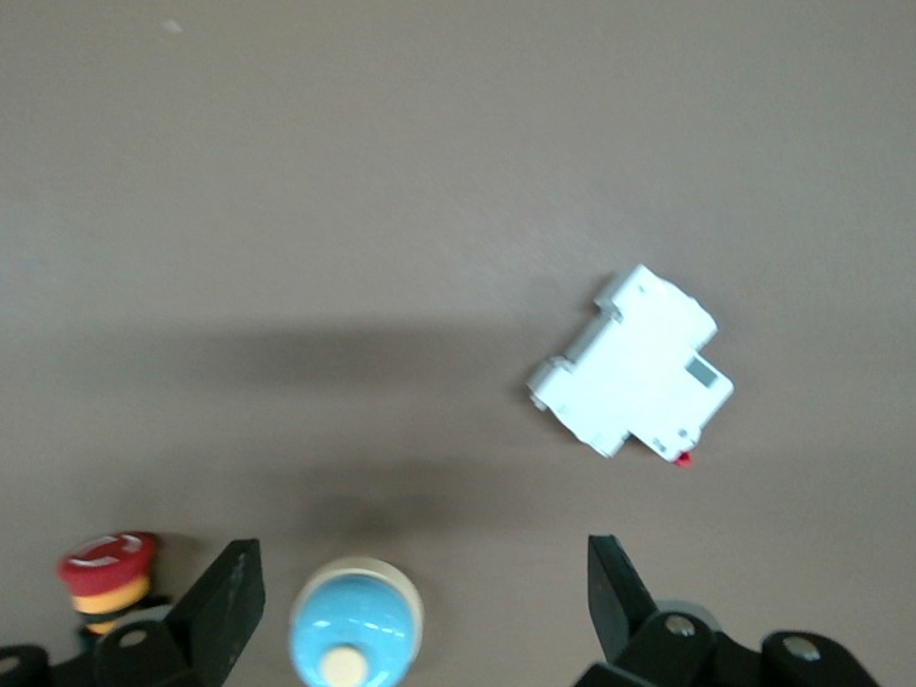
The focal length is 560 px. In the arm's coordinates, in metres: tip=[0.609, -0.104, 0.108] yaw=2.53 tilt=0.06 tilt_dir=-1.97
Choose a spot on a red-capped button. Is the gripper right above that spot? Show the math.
Red-capped button: at (109, 561)
Going straight down, the gripper lands at: (440, 451)
Gap right in the picture ≈ -0.154 m
Gap up in the picture ≈ -0.043 m
Picture right, in the arm's axes = (cos(yaw), sin(yaw)) = (cos(2.53), sin(2.53)) = (-0.819, 0.574)
Picture up, in the arm's axes = (-sin(yaw), cos(yaw)) = (-0.574, -0.819)
Move = gap right × picture right + gap up × picture up = -0.154 × (-0.819, 0.574) + (-0.043) × (-0.574, -0.819) = (0.151, -0.053) m
New position = tip + move = (0.609, -0.104) + (0.151, -0.053) = (0.760, -0.157) m
Length of the move = √(0.151² + (-0.053)²) = 0.160 m
Lined up (within 0.02 m)? 0.160 ≥ 0.02, so no
